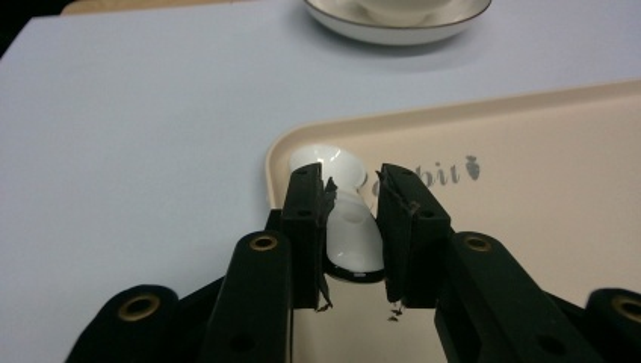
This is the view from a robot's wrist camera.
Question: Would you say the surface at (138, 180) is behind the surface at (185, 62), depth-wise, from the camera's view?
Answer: nope

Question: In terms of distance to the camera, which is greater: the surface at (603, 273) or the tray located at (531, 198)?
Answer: The farther one is the tray located at (531, 198).

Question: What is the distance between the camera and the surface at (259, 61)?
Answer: Roughly 28 cm.

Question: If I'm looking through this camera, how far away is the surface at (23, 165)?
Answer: Looks like 21 cm.

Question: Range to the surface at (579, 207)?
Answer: About 18 cm.

